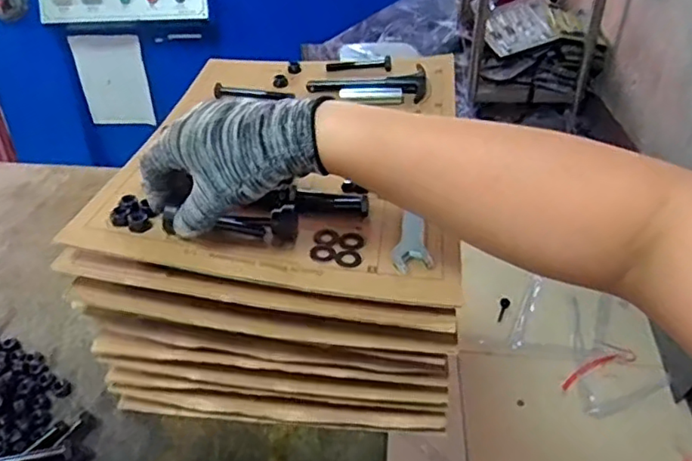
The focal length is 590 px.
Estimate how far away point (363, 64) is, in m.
0.68
